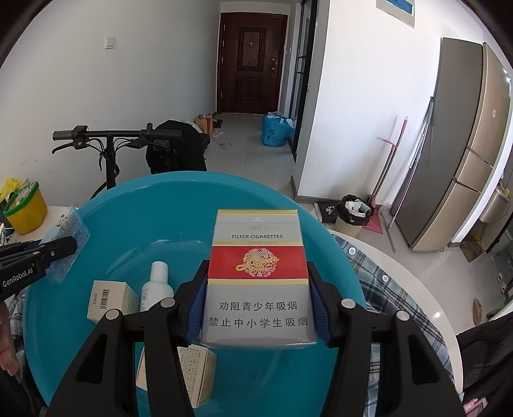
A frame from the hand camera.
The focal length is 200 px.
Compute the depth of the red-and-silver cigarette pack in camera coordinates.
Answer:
9.8 centimetres.
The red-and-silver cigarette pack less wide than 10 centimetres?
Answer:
Yes.
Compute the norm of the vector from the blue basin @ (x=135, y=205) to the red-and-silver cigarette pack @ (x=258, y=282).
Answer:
19.7 centimetres.
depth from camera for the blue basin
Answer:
21.5 centimetres.
